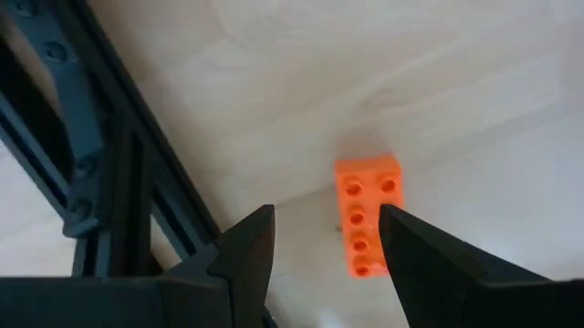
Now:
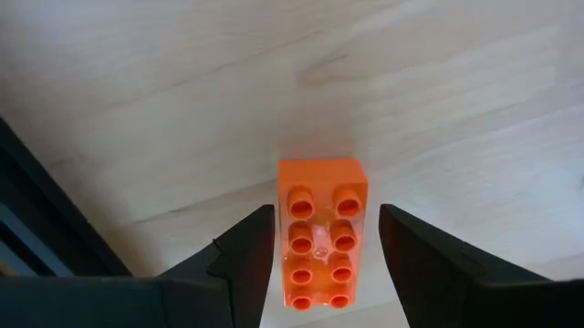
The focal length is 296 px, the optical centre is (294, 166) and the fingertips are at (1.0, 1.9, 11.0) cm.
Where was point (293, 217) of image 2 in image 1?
[348, 198]
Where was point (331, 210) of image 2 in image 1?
[376, 190]
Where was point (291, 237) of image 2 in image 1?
[349, 213]
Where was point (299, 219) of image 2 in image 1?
[353, 199]
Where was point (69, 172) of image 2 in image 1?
[205, 179]
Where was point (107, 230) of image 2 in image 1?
[223, 223]
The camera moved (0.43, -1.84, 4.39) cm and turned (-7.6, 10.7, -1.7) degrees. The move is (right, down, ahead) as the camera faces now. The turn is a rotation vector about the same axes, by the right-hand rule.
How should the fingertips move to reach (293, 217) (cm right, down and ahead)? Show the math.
Match in image 1: (348, 198)
Lens distortion: small
Corrected for the turn = (348, 198) rotated by (7.6, -10.7, 1.7) degrees = (292, 159)
Disparity in y = 159 - 217 = -58 px
Pixels from centre = 159 - 166 = -7 px
Depth = (focal length * move down - pixels from centre * move ahead) / disparity = (296 * (-1.84) - (-7) * 4.39) / (-58) = (-544.64 - (-30.73)) / (-58) = -513.91 / (-58) = 8.9 cm
Right of the camera = (x - centre x) * depth / focal length = (293 - 294) * 8.9 / 296 = 0.0 cm
Down from the camera = (y - centre y) * depth / focal length = (217 - 166) * 8.9 / 296 = 1.5 cm
From the fingertips = (right, down, depth) - fingertips = (0.0, 1.5, 8.9) - (1.0, 1.9, 11.0) = (-1.0, -0.4, -2.1) cm
Between the fingers? maybe
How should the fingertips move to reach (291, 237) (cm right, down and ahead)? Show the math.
Match in image 1: (349, 213)
Lens distortion: small
Corrected for the turn = (349, 213) rotated by (7.6, -10.7, 1.7) degrees = (292, 174)
Disparity in y = 174 - 237 = -63 px
Pixels from centre = 174 - 166 = 8 px
Depth = (focal length * move down - pixels from centre * move ahead) / disparity = (296 * (-1.84) - 8 * 4.39) / (-63) = (-544.64 - 35.12) / (-63) = -579.76 / (-63) = 9.2 cm
Right of the camera = (x - centre x) * depth / focal length = (291 - 294) * 9.2 / 296 = -0.1 cm
Down from the camera = (y - centre y) * depth / focal length = (237 - 166) * 9.2 / 296 = 2.2 cm
From the fingertips = (right, down, depth) - fingertips = (-0.1, 2.2, 9.2) - (1.0, 1.9, 11.0) = (-1.1, 0.3, -1.8) cm
Between the fingers? yes
